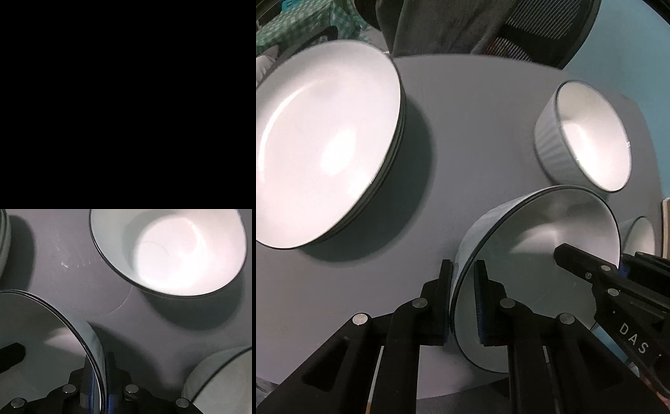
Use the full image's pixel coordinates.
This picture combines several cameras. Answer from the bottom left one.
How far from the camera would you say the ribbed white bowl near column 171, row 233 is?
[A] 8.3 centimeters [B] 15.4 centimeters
[B]
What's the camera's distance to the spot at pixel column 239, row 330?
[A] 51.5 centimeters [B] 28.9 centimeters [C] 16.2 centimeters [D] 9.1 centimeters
[C]
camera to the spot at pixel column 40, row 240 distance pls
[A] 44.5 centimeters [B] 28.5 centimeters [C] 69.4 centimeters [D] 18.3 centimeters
[D]
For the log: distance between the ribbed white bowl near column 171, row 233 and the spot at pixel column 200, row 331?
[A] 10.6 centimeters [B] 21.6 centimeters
[A]
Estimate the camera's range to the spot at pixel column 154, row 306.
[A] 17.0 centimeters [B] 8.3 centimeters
[A]
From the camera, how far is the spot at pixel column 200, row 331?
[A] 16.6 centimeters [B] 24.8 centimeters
[A]
